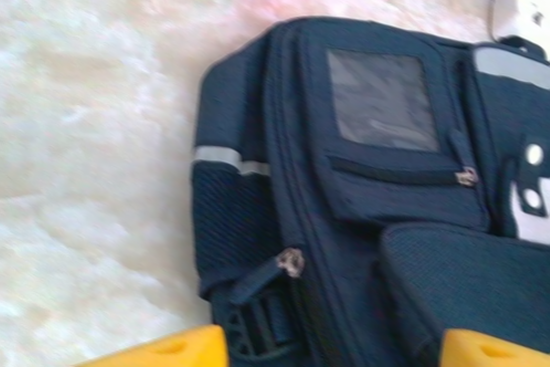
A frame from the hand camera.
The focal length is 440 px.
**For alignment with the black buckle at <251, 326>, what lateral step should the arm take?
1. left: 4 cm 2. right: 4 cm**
1. left: 4 cm

